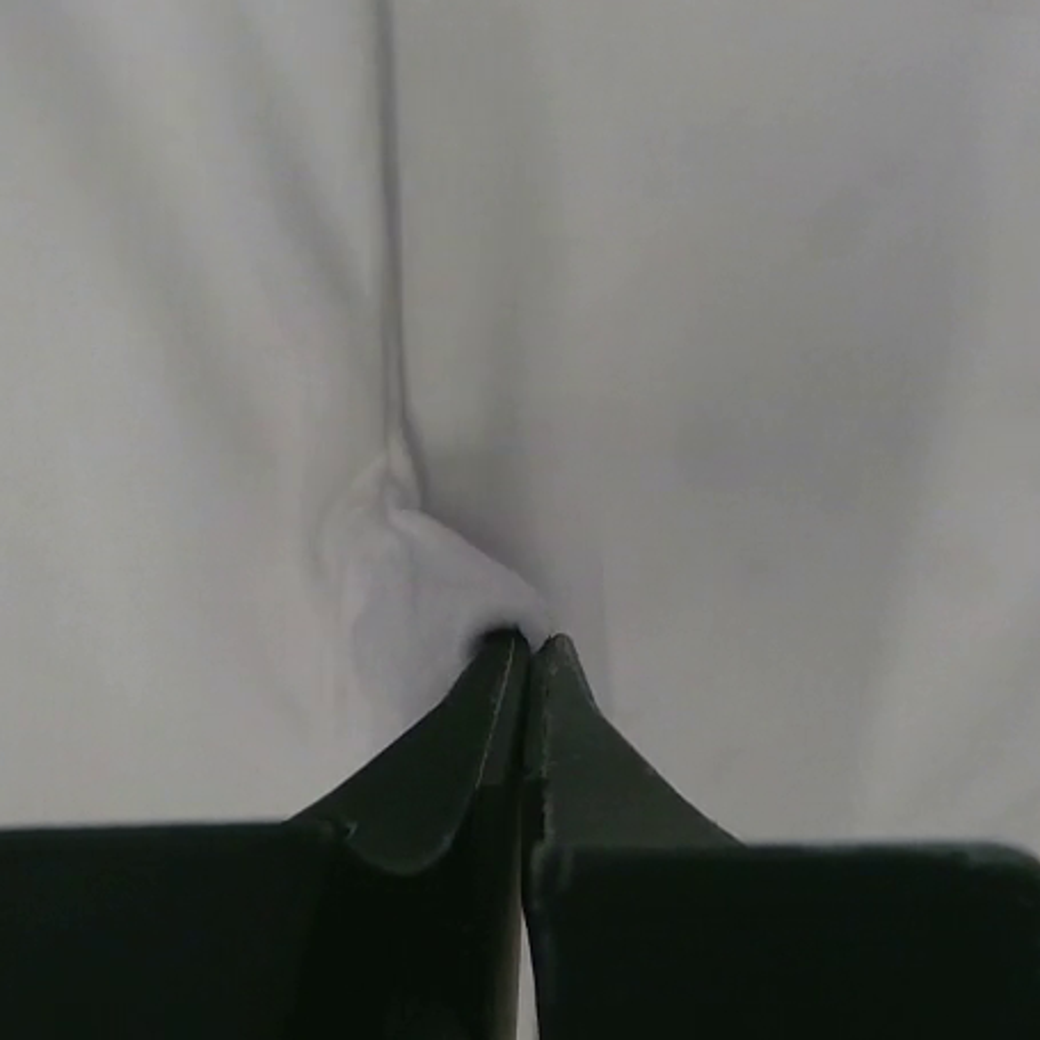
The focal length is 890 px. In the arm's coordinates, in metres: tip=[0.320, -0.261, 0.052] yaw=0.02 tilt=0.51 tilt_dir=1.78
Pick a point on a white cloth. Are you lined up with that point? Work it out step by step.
White cloth: pixel (853, 321)
Where the gripper would land: (560, 552)
Gap right in the image ≈ 0.055 m
Gap up in the image ≈ 0.049 m
Image right, in the arm's axes = (cos(yaw), sin(yaw)) = (cos(0.02), sin(0.02)) = (1.000, 0.020)
Image up, in the arm's axes = (-sin(yaw), cos(yaw)) = (-0.020, 1.000)
Move = gap right * image right + gap up * image up = 0.055 * (1.000, 0.020) + 0.049 * (-0.020, 1.000) = (0.054, 0.050) m
Goal = tip + move = (0.320, -0.261) + (0.054, 0.050) = (0.374, -0.211) m
Distance to move = sqrt(0.054^2 + 0.050^2) = 0.074 m
Lined up (within 0.02 m)? 0.074 >= 0.02, so no
